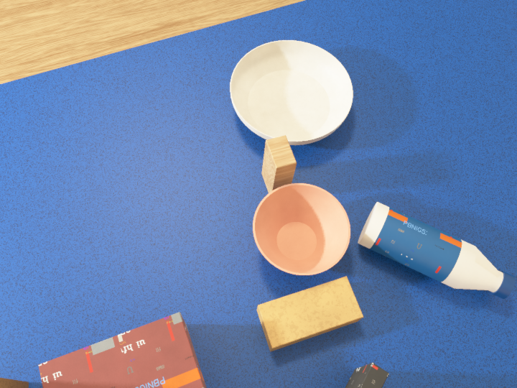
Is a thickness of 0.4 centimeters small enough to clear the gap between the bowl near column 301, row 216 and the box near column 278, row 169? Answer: yes
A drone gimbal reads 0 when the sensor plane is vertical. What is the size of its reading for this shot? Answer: 65°
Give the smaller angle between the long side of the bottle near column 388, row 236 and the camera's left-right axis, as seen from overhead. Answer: 26°
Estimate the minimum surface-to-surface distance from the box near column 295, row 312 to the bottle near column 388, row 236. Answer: 4.7 centimeters
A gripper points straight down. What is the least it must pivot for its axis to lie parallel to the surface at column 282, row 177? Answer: 0°
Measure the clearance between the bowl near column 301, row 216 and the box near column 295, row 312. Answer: 1.7 centimeters
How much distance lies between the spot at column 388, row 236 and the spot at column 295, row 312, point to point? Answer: 13.8 centimeters
